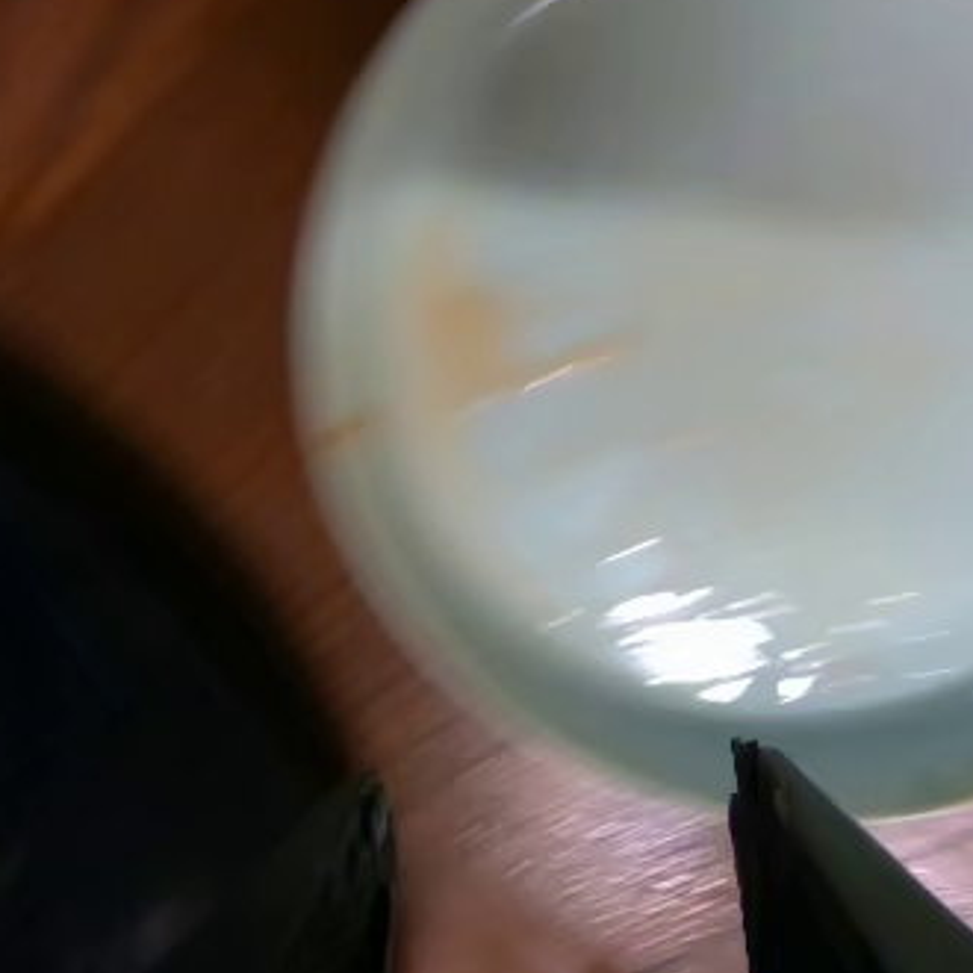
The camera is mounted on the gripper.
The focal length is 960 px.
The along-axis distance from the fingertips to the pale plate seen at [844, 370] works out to 4.5 in.
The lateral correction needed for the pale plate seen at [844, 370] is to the right.
